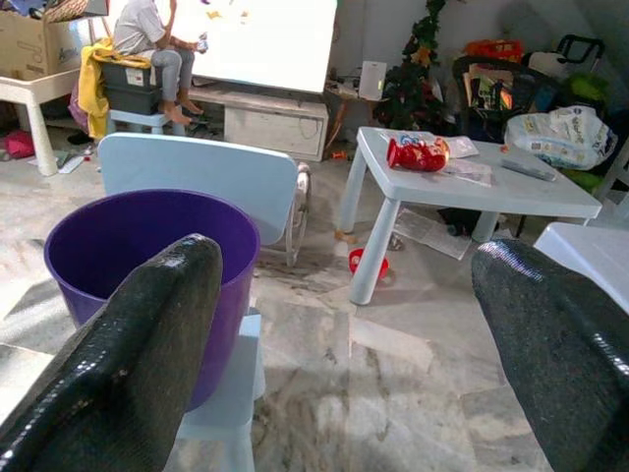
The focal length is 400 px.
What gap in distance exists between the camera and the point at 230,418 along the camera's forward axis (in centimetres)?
68.7

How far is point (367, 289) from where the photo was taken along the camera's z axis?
52.04 inches

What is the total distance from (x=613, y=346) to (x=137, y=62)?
1920mm

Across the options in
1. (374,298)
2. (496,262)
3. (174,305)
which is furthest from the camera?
(374,298)

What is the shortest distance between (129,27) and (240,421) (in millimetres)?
1658

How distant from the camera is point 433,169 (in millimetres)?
1234

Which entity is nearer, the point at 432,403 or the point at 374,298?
the point at 432,403

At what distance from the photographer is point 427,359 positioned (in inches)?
47.46

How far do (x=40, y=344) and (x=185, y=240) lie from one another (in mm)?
1234

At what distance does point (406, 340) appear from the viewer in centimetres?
125.4

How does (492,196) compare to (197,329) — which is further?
(492,196)

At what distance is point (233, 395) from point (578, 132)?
1.78 meters

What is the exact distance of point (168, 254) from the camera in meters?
0.08

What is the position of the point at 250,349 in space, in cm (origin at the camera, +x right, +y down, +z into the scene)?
(-12.9, 24.0, 80.1)

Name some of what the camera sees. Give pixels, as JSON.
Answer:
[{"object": "person", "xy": [148, 40]}]

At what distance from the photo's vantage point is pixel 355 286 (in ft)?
4.40

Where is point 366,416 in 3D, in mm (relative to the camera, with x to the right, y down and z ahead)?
(132, 478, 1021)

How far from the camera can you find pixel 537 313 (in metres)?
0.07
